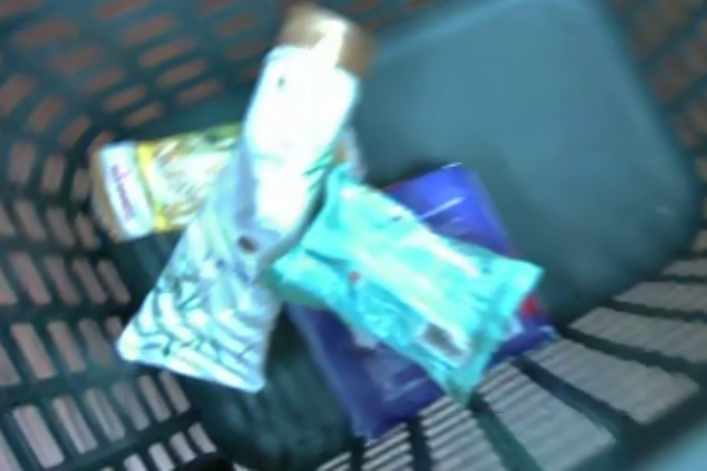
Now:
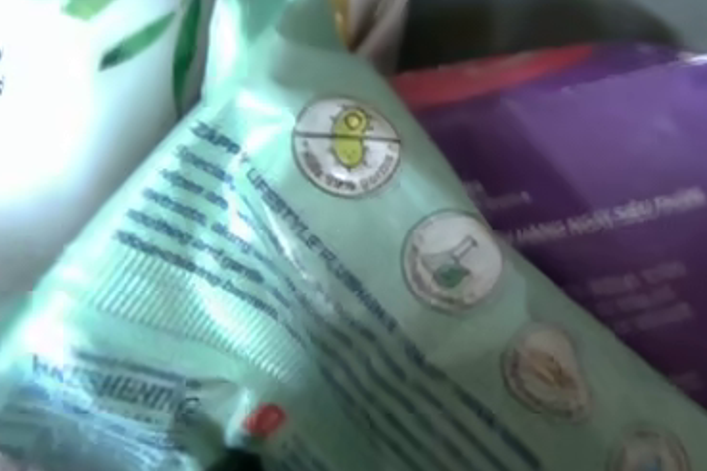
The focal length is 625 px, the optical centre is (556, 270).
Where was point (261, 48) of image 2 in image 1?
[337, 186]
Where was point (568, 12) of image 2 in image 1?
[416, 167]
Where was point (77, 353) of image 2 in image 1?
[307, 263]
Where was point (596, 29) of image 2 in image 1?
[427, 170]
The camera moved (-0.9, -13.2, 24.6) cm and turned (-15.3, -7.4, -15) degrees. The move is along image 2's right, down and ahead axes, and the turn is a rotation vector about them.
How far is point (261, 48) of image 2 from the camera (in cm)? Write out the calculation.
Same point in image 1: (337, 186)
Lens distortion: small
Without the rotation = (337, 186) rotated by (15.3, 7.4, 15) degrees = (462, -35)
Disparity in x = 462 − 261 = 201 px
Pixels from centre = 462 − 556 = -94 px
Depth = (focal length × move right − pixels from centre × move ahead) ÷ disparity = (625 × (-0.9) − (-94) × 24.6) ÷ 201 = (-562.5 − (-2312.4)) ÷ 201 = 1749.9 ÷ 201 = 8.7 cm
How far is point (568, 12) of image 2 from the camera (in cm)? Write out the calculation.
Same point in image 1: (416, 167)
Lens distortion: small
Without the rotation = (416, 167) rotated by (15.3, 7.4, 15) degrees = (546, -37)
Disparity in y = -37 − 12 = -49 px
Pixels from centre = -37 − 270 = -307 px
Depth = (focal length × move down − pixels from centre × move ahead) ÷ disparity = (625 × (-13.2) − (-307) × 24.6) ÷ (-49) = (-8250 − (-7552.2)) ÷ (-49) = -697.8 ÷ (-49) = 14.2 cm
